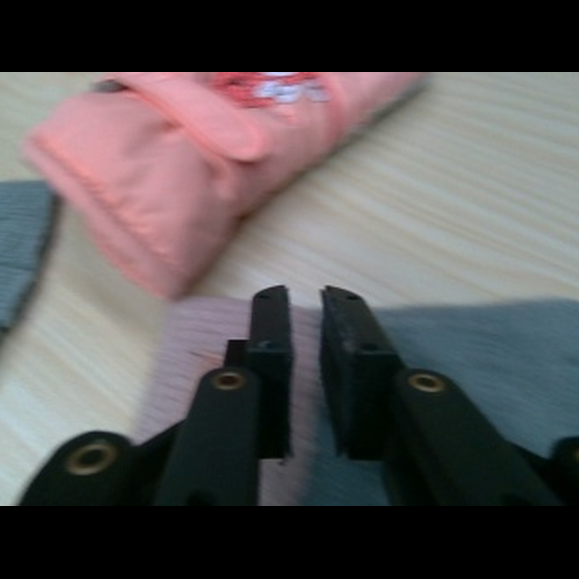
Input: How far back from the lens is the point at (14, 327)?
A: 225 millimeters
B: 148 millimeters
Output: B: 148 millimeters
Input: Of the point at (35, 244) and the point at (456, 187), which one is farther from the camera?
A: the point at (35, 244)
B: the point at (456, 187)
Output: B: the point at (456, 187)
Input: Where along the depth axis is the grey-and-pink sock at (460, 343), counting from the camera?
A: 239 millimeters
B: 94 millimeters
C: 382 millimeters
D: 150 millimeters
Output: D: 150 millimeters
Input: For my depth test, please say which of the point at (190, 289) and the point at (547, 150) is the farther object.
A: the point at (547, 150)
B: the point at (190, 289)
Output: A: the point at (547, 150)
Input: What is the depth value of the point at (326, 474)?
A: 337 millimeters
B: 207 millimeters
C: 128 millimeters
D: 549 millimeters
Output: C: 128 millimeters
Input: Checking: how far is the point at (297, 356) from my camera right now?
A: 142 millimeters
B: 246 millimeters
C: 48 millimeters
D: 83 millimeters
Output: A: 142 millimeters
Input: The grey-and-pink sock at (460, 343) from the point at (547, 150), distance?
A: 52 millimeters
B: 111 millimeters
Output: B: 111 millimeters
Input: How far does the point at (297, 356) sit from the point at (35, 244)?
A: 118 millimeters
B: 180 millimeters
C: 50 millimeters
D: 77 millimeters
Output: A: 118 millimeters
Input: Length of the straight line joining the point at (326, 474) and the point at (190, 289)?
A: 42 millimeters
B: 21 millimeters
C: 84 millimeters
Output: C: 84 millimeters
